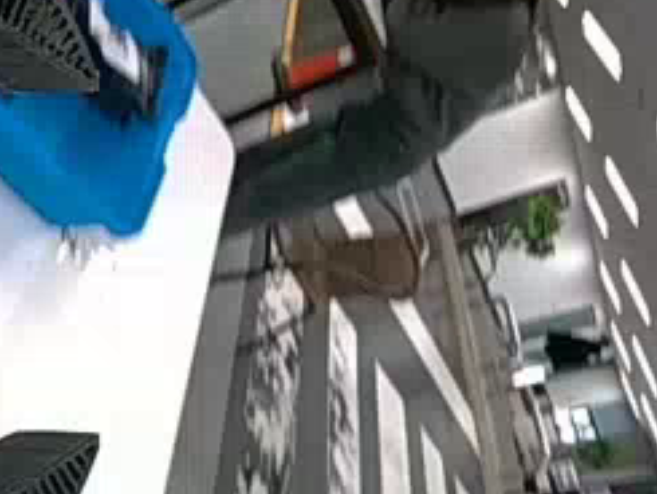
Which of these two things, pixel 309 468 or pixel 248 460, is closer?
pixel 248 460

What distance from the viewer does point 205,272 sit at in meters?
0.708

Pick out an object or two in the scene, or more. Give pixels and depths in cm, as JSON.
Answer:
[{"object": "packet", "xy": [119, 52], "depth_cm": 53.6}]

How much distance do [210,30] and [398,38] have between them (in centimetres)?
206.4

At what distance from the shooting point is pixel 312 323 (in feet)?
10.205

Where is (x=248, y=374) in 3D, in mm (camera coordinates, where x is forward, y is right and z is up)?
(2296, -321, -507)

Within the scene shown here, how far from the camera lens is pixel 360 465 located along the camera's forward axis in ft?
10.284

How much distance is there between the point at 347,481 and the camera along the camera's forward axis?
9.455ft

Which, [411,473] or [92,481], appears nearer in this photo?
[92,481]

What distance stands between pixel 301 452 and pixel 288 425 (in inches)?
5.94

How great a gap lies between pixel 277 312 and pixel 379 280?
2.770ft

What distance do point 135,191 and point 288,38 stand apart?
14.048 ft

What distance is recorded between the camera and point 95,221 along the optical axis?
1.509 feet

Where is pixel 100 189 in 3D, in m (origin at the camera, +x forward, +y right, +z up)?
(0.518, -0.206, 0.052)

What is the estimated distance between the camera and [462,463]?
553.8 cm

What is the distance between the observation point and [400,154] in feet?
5.351

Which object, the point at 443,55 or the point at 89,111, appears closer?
the point at 89,111

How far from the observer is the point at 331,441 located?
112.27 inches
